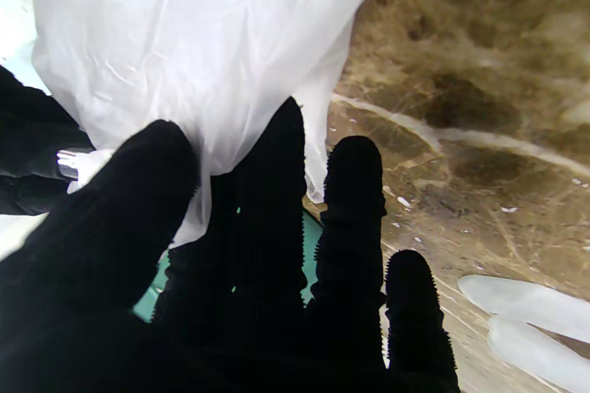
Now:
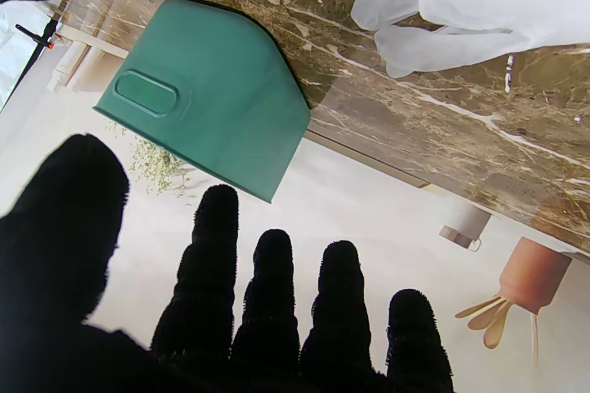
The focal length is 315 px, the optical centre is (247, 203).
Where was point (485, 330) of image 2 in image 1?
out of view
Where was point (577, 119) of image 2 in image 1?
out of view
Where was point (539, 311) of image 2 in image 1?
out of view
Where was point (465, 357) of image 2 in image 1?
out of view
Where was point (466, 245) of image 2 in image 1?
out of view
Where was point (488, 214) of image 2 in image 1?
out of view
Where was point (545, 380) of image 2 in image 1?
out of view
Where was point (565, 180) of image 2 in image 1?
out of view
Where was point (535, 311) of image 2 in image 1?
out of view
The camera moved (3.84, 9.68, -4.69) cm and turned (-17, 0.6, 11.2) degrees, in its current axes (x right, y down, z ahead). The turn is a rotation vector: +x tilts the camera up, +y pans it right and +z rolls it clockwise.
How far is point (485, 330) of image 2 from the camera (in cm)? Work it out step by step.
Match in image 1: out of view, so can't triangulate
Depth by eye ≈ 48.3 cm
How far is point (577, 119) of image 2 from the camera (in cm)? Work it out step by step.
Match in image 1: out of view, so can't triangulate
Depth by eye ≈ 19.6 cm
